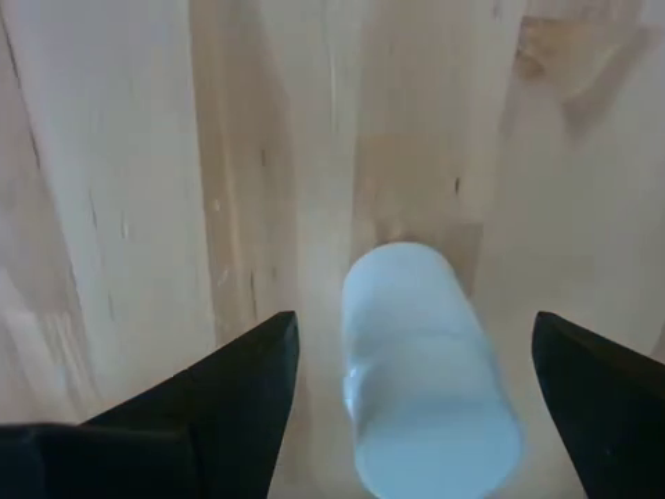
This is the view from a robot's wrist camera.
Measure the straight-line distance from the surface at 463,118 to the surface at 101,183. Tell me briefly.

About 12.6 centimeters.

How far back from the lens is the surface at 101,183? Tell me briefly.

Looks like 15.8 centimeters.

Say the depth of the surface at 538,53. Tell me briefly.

The surface at 538,53 sits about 14.9 centimeters away.

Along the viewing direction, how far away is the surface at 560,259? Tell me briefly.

Its depth is about 18.1 centimeters.

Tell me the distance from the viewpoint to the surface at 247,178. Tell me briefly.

I'd estimate 16.0 centimeters.

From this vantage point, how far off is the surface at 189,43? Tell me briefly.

Around 14.3 centimeters.

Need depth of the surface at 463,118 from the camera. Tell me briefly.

The depth is 15.6 centimeters.

